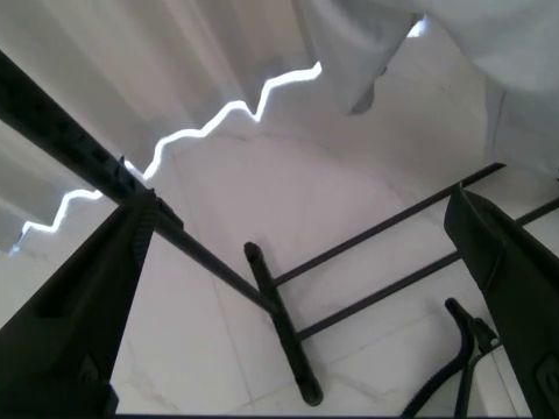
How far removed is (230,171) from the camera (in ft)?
3.768

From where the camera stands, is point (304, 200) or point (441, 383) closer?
point (441, 383)

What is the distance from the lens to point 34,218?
1208 millimetres

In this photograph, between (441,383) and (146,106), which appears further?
(146,106)

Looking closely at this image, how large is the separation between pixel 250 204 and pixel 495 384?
2.282ft

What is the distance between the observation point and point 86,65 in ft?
3.209

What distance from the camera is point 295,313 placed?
881 mm

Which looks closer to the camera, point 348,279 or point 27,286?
point 348,279

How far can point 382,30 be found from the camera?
0.447 metres

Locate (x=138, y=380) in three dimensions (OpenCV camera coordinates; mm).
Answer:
(-350, 422, 915)

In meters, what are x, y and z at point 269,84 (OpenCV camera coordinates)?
(-0.033, -0.415, 1.247)

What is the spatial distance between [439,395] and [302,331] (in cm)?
29.9

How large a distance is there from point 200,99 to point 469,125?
784mm

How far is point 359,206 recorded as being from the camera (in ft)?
3.165

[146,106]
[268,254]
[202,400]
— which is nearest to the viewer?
[202,400]

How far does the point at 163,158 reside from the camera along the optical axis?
49.55 inches

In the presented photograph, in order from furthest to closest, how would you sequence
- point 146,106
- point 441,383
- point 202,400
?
point 146,106 > point 202,400 > point 441,383

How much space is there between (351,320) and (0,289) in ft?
3.714

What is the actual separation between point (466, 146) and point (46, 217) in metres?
1.298

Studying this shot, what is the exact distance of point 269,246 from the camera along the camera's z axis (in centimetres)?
98.7

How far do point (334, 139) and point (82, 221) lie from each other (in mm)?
865

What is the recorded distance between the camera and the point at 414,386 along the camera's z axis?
742 mm

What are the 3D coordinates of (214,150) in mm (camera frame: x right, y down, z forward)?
(-208, -189, 1205)
